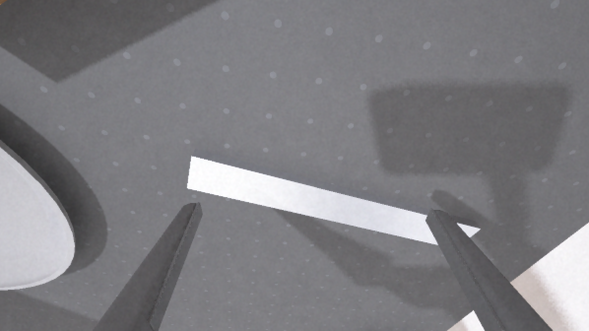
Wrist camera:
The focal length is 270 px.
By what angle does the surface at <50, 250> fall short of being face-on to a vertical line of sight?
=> 21 deg
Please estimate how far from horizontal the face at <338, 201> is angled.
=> 0 deg
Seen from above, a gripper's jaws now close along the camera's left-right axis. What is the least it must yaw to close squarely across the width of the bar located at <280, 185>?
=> 69 deg
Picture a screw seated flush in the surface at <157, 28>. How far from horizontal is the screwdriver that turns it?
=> 90 deg
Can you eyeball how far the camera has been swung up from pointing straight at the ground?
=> 39 deg
